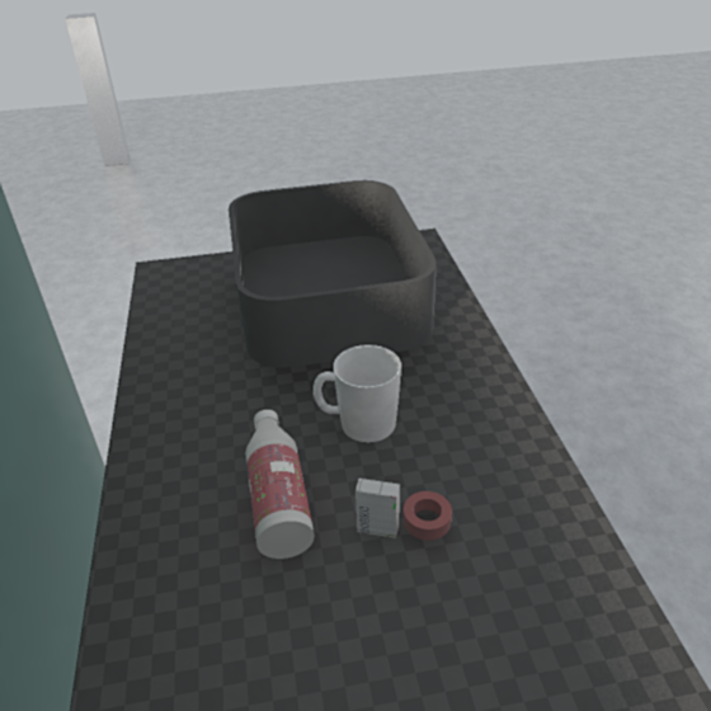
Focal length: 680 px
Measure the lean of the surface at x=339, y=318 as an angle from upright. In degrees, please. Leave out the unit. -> 0
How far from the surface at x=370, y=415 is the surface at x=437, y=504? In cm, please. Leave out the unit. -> 13.9
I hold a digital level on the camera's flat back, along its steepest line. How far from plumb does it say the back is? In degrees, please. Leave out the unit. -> 38
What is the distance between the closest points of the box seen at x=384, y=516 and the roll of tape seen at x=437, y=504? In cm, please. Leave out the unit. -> 0.6
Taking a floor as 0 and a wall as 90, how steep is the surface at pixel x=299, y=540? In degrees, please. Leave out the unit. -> 90
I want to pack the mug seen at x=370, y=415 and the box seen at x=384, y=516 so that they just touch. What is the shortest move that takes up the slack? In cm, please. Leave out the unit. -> 11.9
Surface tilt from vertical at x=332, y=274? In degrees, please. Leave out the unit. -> 90
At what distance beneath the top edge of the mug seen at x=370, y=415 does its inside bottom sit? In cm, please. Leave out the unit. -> 9.5
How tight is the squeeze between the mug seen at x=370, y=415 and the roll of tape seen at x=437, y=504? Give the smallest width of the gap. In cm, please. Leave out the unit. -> 11.0
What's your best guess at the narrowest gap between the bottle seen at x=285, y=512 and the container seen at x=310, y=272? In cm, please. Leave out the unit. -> 13.9
